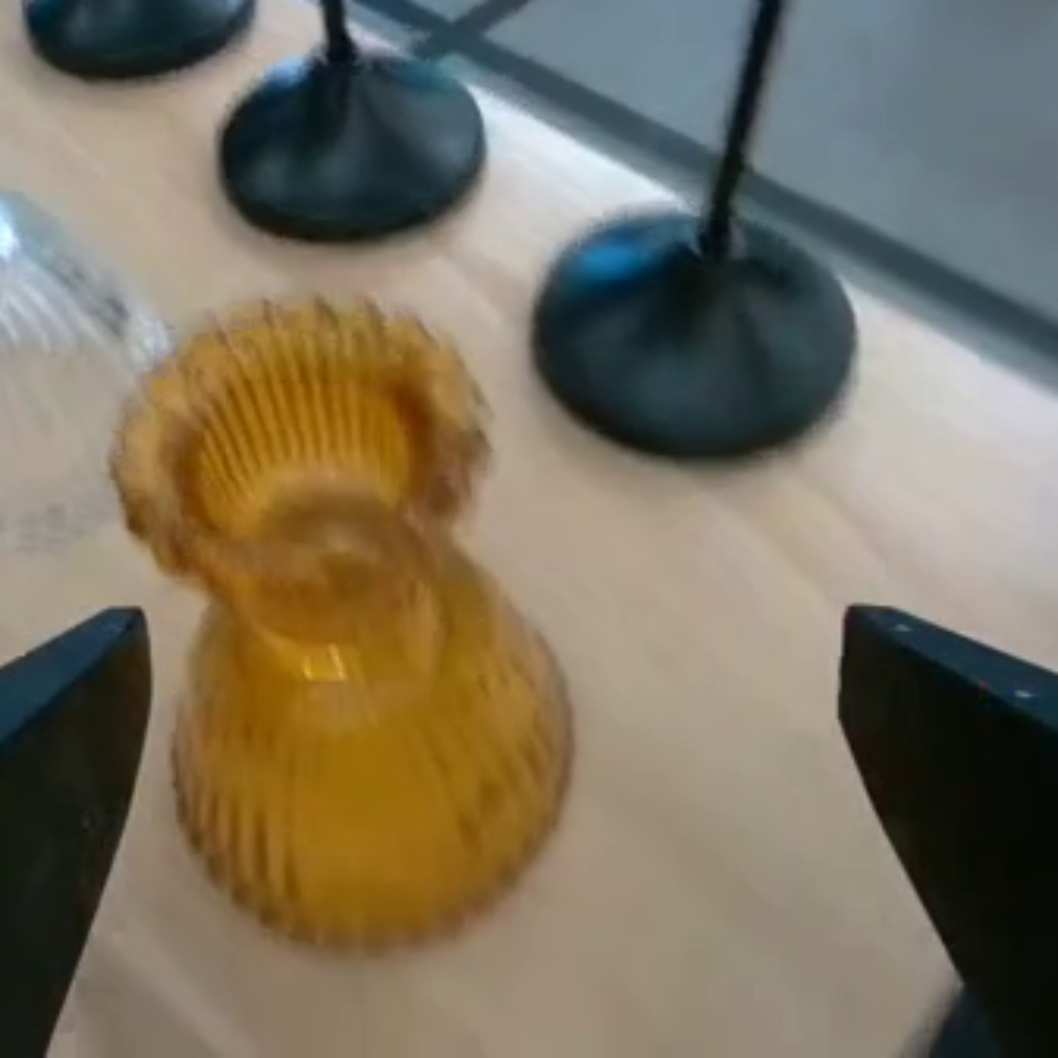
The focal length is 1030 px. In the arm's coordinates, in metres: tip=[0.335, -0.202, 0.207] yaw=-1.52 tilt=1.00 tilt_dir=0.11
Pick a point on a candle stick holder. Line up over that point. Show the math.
Candle stick holder: at (353, 133)
Where the gripper would land: (525, 845)
Offset right in the picture ≈ -0.031 m
Offset up in the picture ≈ 0.162 m
Picture right, in the arm's axes = (cos(yaw), sin(yaw)) = (cos(-1.52), sin(-1.52)) = (0.051, -0.999)
Picture up, in the arm's axes = (-sin(yaw), cos(yaw)) = (0.999, 0.051)
Move = offset right × picture right + offset up × picture up = -0.031 × (0.051, -0.999) + 0.162 × (0.999, 0.051) = (0.160, 0.039) m
New position = tip + move = (0.335, -0.202) + (0.160, 0.039) = (0.495, -0.163) m
Distance to move = √(0.160² + 0.039²) = 0.165 m
Lined up before the move (within 0.02 m)? 0.165 ≥ 0.02, so no
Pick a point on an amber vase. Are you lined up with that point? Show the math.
Amber vase: at (375, 729)
Where the gripper would land: (525, 845)
Offset right in the picture ≈ -0.020 m
Offset up in the picture ≈ 0.009 m
Picture right, in the arm's axes = (cos(yaw), sin(yaw)) = (cos(-1.52), sin(-1.52)) = (0.051, -0.999)
Picture up, in the arm's axes = (-sin(yaw), cos(yaw)) = (0.999, 0.051)
Move = offset right × picture right + offset up × picture up = -0.020 × (0.051, -0.999) + 0.009 × (0.999, 0.051) = (0.008, 0.020) m
New position = tip + move = (0.335, -0.202) + (0.008, 0.020) = (0.343, -0.182) m
Distance to move = √(0.008² + 0.020²) = 0.022 m
Lined up (within 0.02 m)? 0.022 ≥ 0.02, so no
